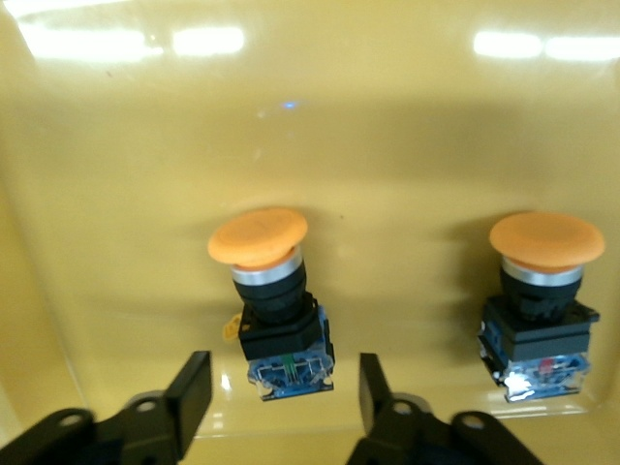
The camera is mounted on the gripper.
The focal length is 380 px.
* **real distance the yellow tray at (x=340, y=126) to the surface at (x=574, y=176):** 104 mm
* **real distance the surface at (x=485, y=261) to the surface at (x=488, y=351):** 43 mm
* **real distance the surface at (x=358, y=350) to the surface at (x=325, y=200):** 82 mm
